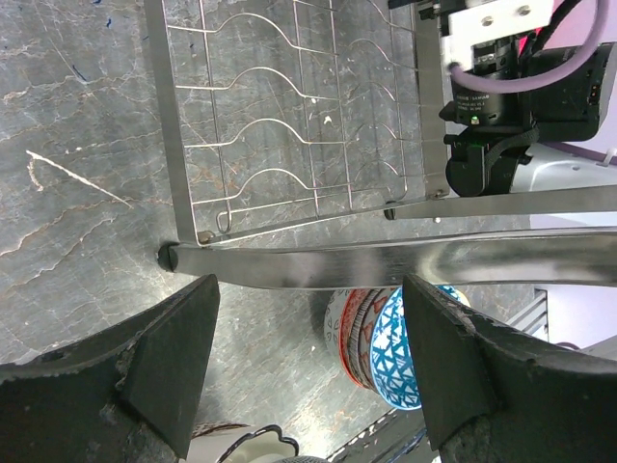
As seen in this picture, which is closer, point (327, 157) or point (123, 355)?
point (123, 355)

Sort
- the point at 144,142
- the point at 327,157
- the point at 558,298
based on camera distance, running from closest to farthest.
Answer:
1. the point at 144,142
2. the point at 327,157
3. the point at 558,298

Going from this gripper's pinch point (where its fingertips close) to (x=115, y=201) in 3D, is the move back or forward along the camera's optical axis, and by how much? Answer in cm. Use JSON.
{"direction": "forward", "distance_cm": 11.2}

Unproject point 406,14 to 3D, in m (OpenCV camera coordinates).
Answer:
(0.115, -0.268, 0.464)

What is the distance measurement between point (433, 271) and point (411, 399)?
0.201 metres

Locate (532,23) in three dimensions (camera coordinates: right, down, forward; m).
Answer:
(0.132, -0.125, 0.225)

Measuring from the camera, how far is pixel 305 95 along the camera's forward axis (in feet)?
1.196

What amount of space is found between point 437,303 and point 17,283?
247 mm

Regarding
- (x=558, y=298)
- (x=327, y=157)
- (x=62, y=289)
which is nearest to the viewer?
(x=62, y=289)

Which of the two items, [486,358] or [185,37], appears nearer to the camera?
[486,358]

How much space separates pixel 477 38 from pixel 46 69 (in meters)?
0.275

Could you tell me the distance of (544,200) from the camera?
32.2 cm

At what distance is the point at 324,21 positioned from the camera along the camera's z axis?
0.380m

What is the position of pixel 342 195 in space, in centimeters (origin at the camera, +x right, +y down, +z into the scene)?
(3.0, -3.8, 40.2)

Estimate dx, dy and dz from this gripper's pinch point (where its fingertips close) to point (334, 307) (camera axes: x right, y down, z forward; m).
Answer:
(0.021, 0.051, 0.197)

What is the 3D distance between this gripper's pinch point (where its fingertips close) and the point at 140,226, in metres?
0.176

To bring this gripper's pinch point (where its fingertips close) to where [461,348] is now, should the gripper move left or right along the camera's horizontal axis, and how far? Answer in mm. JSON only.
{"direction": "right", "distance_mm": 37}

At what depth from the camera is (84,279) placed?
25.0cm

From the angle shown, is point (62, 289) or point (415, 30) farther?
point (415, 30)

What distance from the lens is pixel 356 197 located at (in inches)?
16.29

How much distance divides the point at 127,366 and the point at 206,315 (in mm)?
55

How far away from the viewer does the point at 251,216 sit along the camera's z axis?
1.085ft

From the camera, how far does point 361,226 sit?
0.420 metres

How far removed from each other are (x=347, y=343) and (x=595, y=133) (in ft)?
0.841

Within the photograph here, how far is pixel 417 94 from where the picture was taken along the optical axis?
1.584 ft

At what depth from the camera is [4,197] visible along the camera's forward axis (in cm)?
22.2

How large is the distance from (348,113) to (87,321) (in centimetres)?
30.8
